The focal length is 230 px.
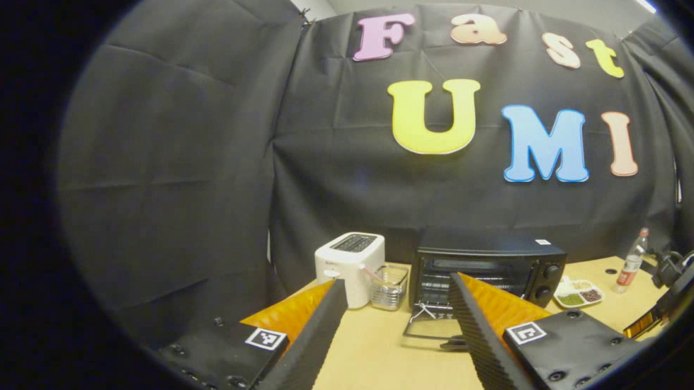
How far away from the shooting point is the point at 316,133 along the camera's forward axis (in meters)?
0.95

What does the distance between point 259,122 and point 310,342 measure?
3.115 ft

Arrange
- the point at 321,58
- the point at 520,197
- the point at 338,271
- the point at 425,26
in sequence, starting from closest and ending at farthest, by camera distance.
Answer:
the point at 338,271 < the point at 520,197 < the point at 425,26 < the point at 321,58

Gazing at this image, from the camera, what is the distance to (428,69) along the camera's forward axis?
75.9cm

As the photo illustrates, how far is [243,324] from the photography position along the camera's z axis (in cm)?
8.4

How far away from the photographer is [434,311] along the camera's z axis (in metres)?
0.46

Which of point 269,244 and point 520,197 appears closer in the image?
point 520,197

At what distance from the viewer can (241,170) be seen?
0.79 m

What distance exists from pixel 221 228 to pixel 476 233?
2.737 feet

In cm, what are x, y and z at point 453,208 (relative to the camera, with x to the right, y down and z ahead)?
(38.0, 6.0, 74.9)

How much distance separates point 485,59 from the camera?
0.64m

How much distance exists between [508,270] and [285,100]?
1.22m

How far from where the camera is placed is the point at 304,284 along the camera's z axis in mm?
1029

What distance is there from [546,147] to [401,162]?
577 millimetres

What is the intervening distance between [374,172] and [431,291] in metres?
0.53

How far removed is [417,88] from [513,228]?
724 millimetres

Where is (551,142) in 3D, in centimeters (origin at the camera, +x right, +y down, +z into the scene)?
(74.4, -21.0, 56.0)

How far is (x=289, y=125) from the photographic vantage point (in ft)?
3.30

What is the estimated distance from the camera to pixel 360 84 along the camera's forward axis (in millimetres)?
880

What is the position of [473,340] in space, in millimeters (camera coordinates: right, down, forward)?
(54, 82, 74)

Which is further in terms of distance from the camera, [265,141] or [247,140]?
[265,141]

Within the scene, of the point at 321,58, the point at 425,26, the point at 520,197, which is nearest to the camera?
the point at 520,197
